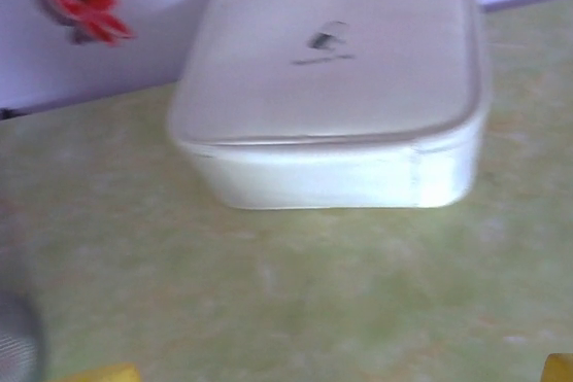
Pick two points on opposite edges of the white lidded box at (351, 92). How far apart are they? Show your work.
Actual size ≈ 25.9 cm
Opposite edges: (175, 92), (492, 92)
Size in pixels = 492 - 175 = 317 px
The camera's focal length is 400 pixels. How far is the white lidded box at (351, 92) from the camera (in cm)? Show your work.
Depth = focal length * actual size / size in pixels = 400 * 25.9 / 317 = 32.7 cm
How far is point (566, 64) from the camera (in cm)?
40.2
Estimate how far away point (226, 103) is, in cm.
32.9
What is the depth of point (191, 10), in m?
0.450
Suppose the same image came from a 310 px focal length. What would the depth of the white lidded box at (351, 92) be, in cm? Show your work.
Depth = focal length * actual size / size in pixels = 310 * 25.9 / 317 = 25.3 cm
